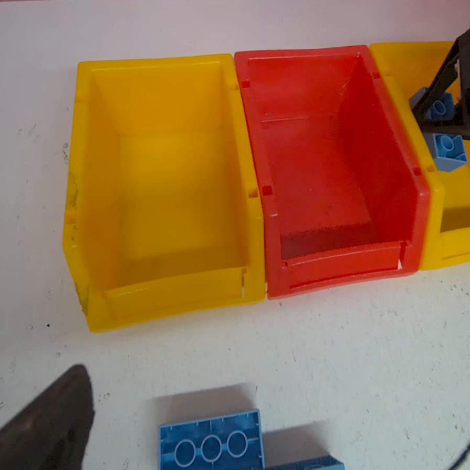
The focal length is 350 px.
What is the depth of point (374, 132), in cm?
29.4
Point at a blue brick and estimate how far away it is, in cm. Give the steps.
Location: (212, 448)
Edges: (159, 459), (261, 441)
Size in pixels = sqrt((261 - 159)^2 + (459 - 441)^2) = 104 px
True size ≈ 6.4 cm
Depth = focal length * true size / size in pixels = 350 * 6.4 / 104 = 21.5 cm
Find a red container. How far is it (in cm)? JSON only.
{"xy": [338, 173], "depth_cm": 33.9}
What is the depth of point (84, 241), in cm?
22.1
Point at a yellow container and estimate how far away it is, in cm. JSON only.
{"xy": [163, 214], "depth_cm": 30.4}
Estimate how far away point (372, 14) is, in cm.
45.9
